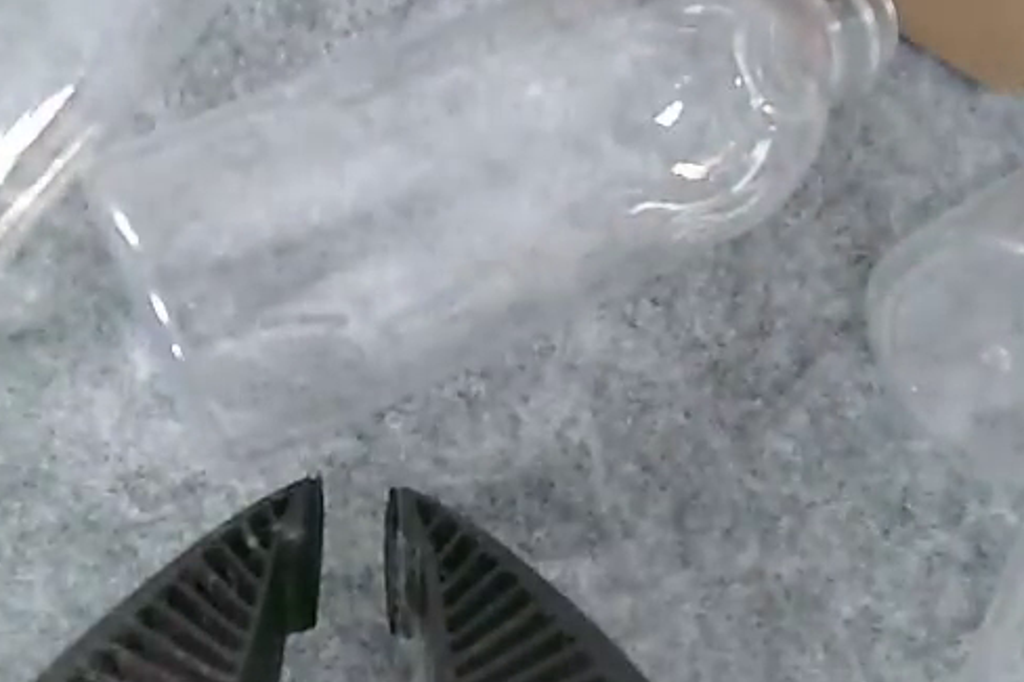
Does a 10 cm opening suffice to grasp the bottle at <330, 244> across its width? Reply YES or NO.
YES
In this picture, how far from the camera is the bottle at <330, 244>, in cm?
14.0 cm
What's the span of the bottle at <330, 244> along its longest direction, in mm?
132 mm
